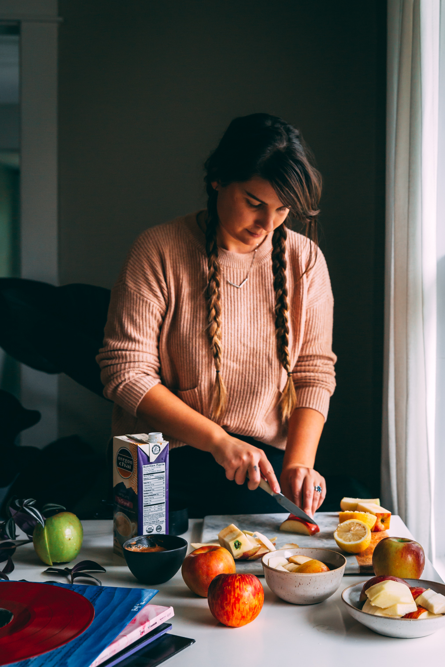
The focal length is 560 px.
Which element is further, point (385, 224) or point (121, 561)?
point (385, 224)

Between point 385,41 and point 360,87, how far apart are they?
0.21 metres

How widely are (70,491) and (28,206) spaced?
1.23 meters

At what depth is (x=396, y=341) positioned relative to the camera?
1660mm

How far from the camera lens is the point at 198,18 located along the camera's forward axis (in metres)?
2.41

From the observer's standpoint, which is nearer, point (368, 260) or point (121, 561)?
point (121, 561)

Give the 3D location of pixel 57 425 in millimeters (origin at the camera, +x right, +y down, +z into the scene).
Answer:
(-723, 404, 2473)

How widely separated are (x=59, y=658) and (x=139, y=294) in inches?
35.0

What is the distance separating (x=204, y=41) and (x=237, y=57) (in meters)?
0.16

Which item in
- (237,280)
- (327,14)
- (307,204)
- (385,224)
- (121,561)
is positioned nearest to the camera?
(121,561)

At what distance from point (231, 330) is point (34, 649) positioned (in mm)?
943

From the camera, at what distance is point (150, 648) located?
67cm

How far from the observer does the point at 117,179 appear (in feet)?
8.05

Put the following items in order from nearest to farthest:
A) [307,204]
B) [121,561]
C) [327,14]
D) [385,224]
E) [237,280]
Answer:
1. [121,561]
2. [307,204]
3. [237,280]
4. [385,224]
5. [327,14]

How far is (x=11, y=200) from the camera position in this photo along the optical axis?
186 inches

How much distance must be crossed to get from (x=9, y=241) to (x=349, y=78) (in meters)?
3.17

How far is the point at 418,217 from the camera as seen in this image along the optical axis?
1507 millimetres

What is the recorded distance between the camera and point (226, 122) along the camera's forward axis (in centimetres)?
244

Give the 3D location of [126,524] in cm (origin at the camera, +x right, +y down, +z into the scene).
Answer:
(-16, 32, 95)

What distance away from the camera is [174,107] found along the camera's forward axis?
2.44m

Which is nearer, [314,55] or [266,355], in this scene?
[266,355]

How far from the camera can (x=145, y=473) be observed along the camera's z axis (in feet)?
3.02

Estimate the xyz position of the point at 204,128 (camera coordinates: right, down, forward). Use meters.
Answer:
(-0.08, -0.89, 2.44)
